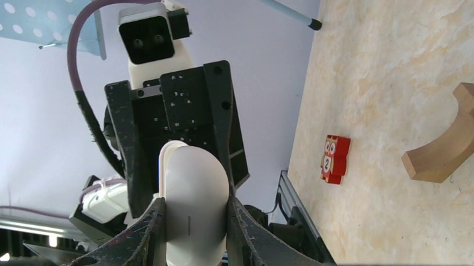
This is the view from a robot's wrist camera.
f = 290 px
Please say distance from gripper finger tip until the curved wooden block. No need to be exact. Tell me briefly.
Around 20 cm, I'd say.
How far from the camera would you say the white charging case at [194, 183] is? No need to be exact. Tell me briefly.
It's roughly 13 cm from the lens.
